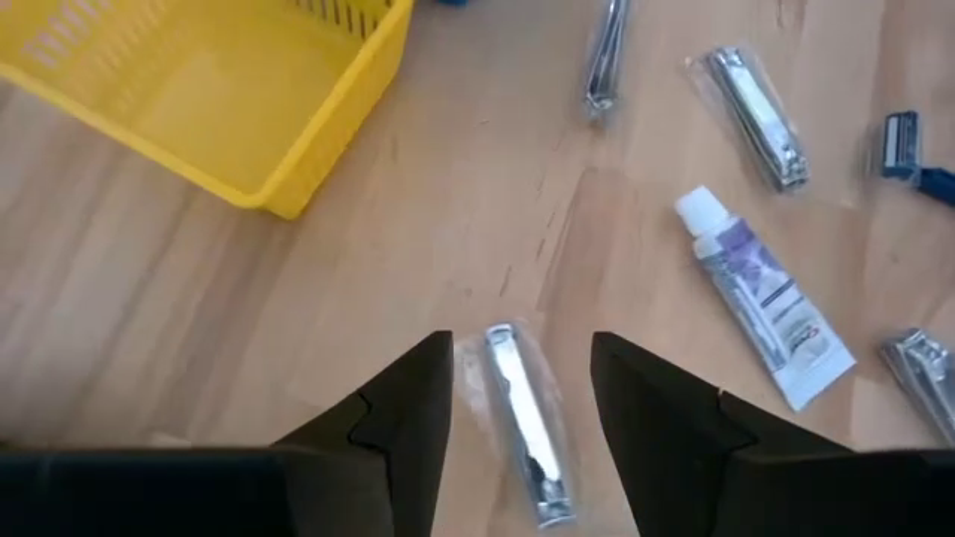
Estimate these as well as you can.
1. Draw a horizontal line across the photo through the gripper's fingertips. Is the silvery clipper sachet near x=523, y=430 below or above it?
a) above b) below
b) below
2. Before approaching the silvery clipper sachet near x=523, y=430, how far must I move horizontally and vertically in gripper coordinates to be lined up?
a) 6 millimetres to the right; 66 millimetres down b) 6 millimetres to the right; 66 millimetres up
a) 6 millimetres to the right; 66 millimetres down
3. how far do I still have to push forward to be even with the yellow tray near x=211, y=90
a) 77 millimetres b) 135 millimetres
b) 135 millimetres
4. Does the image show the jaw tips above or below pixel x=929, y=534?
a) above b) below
a) above
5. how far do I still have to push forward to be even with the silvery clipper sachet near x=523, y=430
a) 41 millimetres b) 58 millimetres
b) 58 millimetres
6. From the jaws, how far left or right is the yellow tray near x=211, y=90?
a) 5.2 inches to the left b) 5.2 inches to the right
a) 5.2 inches to the left
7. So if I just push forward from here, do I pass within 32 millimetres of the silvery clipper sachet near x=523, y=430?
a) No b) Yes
a) No
